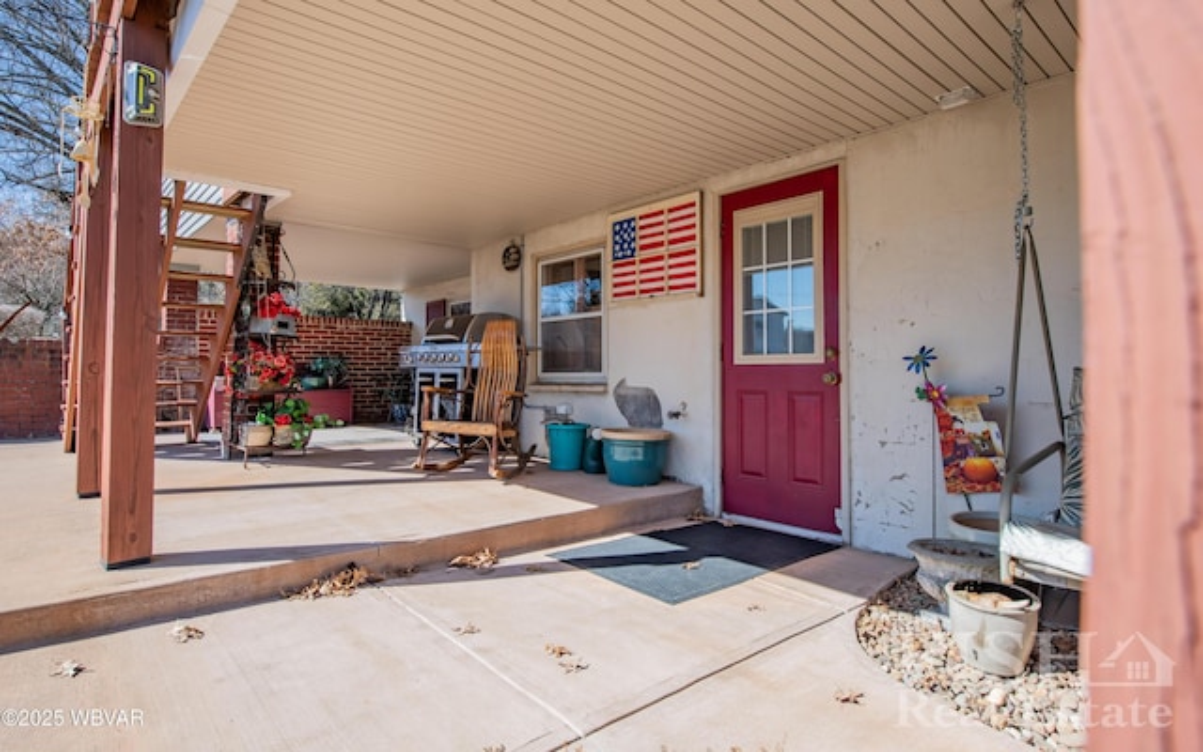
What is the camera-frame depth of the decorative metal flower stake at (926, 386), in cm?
354.9
